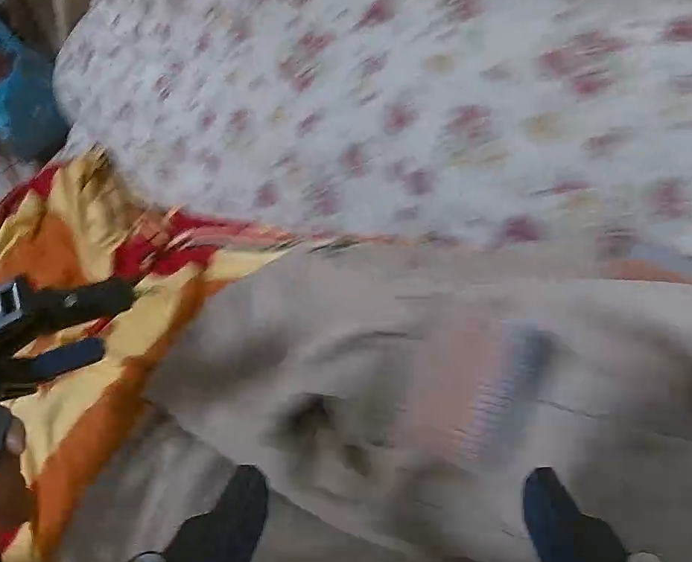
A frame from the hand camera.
Q1. checking depth order, the point at [614, 352] or the point at [604, 260] nearer the camera?
Options: the point at [604, 260] | the point at [614, 352]
A1. the point at [614, 352]

Q2. what's the gap in depth from the point at [326, 478] to the point at [127, 342]
Options: 19.5 cm | 40.2 cm | 82.8 cm | 9.5 cm
A2. 19.5 cm

Q3. what depth is the point at [161, 202] at
Options: 105.9 cm | 57.7 cm | 31.4 cm | 17.1 cm
A3. 57.7 cm

Q4. Is the point at [68, 314] located more distant from the camera compared to the point at [544, 226]?
Options: No | Yes
A4. No

Q5. Estimate the real-world distance between the point at [161, 202] and the point at [326, 478].
Options: 207.1 cm | 101.4 cm | 422.9 cm | 49.7 cm
A5. 49.7 cm

